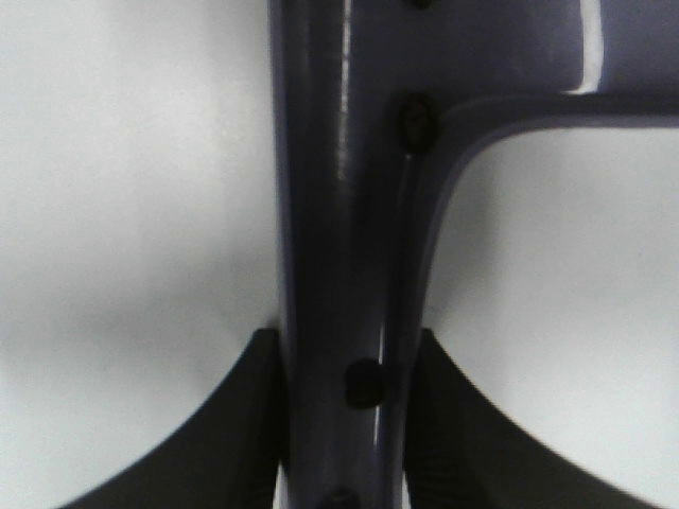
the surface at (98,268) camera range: 11.2 cm.
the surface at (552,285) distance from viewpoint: 12.1 cm.
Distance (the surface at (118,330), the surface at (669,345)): 13.1 cm.
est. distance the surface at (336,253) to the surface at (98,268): 5.1 cm.
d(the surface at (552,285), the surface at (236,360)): 7.5 cm.
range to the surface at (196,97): 10.0 cm.
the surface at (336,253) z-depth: 11.1 cm.
